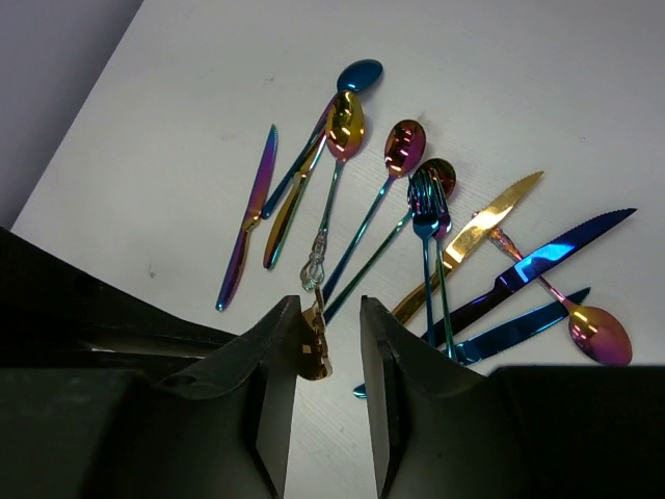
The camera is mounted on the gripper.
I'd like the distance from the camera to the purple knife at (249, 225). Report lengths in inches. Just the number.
17.8

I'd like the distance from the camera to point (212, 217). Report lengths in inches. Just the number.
18.7

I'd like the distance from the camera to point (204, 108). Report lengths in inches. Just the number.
20.2

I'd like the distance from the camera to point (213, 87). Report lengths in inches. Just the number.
20.2

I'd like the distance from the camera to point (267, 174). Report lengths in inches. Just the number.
18.0

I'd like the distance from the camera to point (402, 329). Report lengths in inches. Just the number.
4.2

